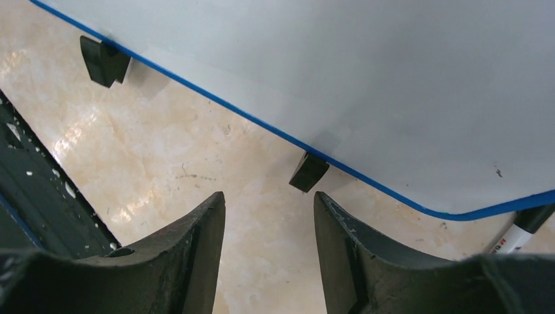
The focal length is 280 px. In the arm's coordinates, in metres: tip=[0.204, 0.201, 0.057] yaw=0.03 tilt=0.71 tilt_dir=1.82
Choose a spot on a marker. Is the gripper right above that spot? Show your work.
Marker: at (531, 218)
Spot straight below the gripper: (284, 177)
Error right in the image ≈ 0.148 m
Error up in the image ≈ -0.015 m
Image right, in the arm's axes = (cos(yaw), sin(yaw)) = (cos(0.03), sin(0.03)) = (1.000, 0.030)
Image up, in the arm's axes = (-sin(yaw), cos(yaw)) = (-0.030, 1.000)
Move = error right · image right + error up · image up = 0.148 · (1.000, 0.030) + (-0.015) · (-0.030, 1.000) = (0.148, -0.011) m
New position = tip + move = (0.204, 0.201) + (0.148, -0.011) = (0.352, 0.190) m
Length of the move = √(0.148² + (-0.011)²) = 0.148 m
Lined up (within 0.02 m)? 0.148 ≥ 0.02, so no
